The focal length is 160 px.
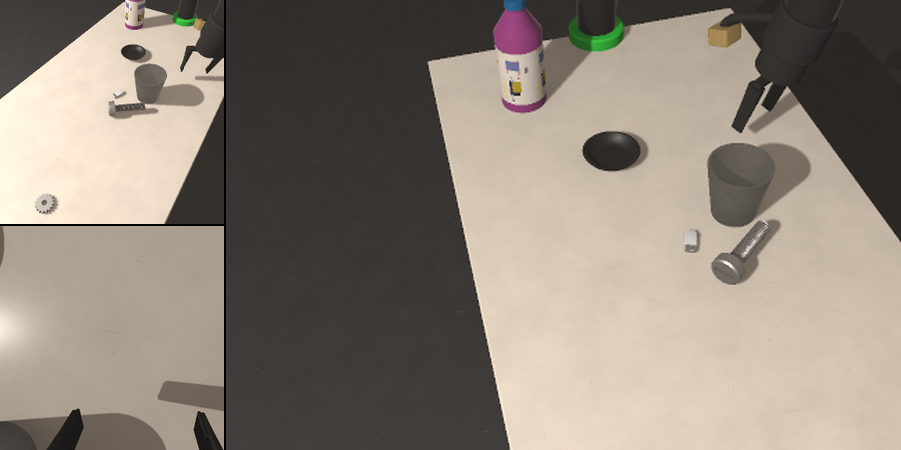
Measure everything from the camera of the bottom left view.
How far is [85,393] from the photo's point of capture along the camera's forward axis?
141 millimetres

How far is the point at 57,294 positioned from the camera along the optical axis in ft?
0.436

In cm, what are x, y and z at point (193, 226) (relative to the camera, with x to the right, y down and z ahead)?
(5.0, -6.7, 9.7)

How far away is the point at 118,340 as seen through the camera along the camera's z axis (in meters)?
0.124

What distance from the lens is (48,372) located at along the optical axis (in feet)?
0.486

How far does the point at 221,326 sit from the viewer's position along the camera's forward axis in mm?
99

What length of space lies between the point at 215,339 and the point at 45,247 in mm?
133

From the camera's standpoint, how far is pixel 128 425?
0.440 feet

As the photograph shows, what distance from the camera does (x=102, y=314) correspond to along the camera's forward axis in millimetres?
125

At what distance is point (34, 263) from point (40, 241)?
1.5cm

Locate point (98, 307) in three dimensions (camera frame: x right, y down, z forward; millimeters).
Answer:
(-9, -22, 125)

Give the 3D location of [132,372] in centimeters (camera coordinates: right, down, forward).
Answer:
(1.6, 2.7, 12.5)

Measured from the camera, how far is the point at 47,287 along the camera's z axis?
0.441 ft

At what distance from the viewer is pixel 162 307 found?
0.110m
